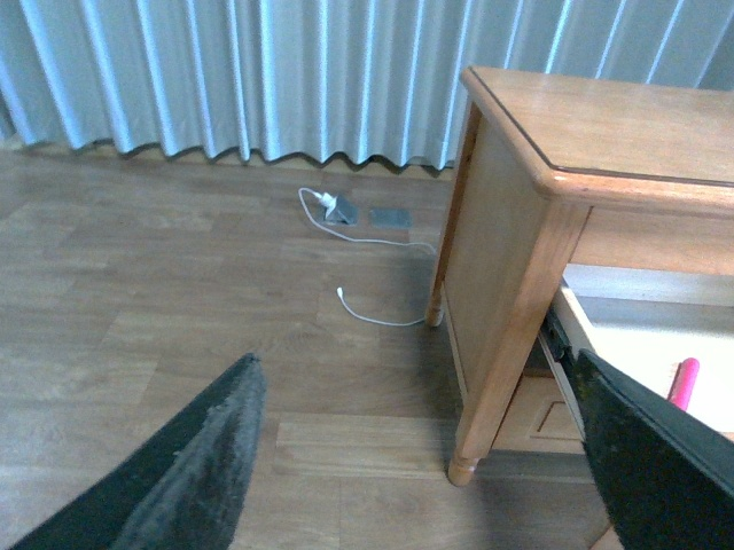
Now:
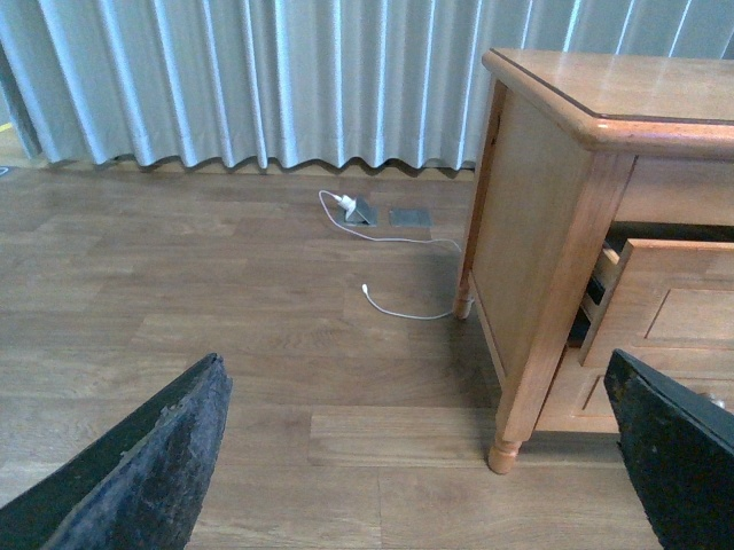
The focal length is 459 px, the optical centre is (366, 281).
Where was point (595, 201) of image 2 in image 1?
[552, 244]
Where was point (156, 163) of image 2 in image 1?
[135, 149]
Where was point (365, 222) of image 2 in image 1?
[344, 221]
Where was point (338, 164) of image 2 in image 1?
[321, 158]
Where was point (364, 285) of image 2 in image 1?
[339, 288]
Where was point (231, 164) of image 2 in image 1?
[212, 154]
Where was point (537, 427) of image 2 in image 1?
[494, 446]
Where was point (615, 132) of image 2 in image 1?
[569, 185]
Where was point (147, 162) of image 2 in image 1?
[126, 148]
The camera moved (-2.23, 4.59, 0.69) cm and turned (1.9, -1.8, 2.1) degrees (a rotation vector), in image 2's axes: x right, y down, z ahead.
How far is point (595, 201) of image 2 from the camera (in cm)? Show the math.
In image 1: (552, 244)
Lens distortion: small
Corrected for the turn = (552, 244) rotated by (-1.9, 1.8, -2.1) degrees = (567, 252)
Shift in y = 252 - 201 = 51 px
Pixels from centre = 252 - 281 = -29 px
Depth = (focal length × move down - pixels from centre × move ahead) / shift = (459 × 4.59 - (-29) × 0.69) / 51 = (2106.81 - (-20.01)) / 51 = 2126.82 / 51 = 41.7 cm
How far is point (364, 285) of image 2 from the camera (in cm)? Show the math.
In image 1: (339, 288)
Lens distortion: small
Corrected for the turn = (339, 288) rotated by (-1.9, 1.8, -2.1) degrees = (354, 304)
Shift in y = 304 - 285 = 19 px
Pixels from centre = 304 - 281 = 23 px
Depth = (focal length × move down - pixels from centre × move ahead) / shift = (459 × 4.59 - 23 × 0.69) / 19 = (2106.81 - 15.87) / 19 = 2090.94 / 19 = 110.0 cm
